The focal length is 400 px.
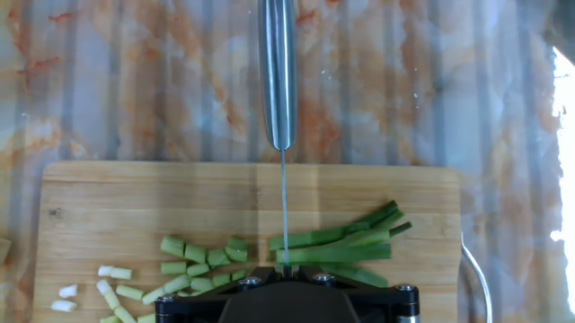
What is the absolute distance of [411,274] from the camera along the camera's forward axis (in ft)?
1.064

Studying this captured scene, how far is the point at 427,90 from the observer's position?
0.357 meters

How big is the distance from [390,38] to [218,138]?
0.176 meters

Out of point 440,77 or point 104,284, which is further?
point 440,77

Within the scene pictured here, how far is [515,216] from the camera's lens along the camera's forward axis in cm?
34.6

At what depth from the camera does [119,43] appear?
361 mm

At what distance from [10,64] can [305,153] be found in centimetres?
27.2

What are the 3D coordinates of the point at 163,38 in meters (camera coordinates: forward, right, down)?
(0.361, -0.113, -0.115)

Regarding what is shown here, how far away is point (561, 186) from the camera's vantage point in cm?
34.9

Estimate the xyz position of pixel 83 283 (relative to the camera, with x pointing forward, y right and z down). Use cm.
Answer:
(32.1, -16.4, 9.2)

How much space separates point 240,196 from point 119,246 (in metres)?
0.103

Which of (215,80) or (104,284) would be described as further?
(215,80)

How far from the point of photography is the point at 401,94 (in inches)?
14.05

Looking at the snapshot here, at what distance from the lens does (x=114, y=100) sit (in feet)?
1.165

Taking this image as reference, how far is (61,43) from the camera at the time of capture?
36.0 centimetres

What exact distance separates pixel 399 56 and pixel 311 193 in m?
0.147

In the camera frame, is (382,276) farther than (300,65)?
No

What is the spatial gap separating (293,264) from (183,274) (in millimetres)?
87

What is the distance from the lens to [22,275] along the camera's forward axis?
339mm

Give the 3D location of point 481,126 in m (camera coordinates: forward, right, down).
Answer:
(0.354, 0.165, -0.035)

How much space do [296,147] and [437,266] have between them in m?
0.150
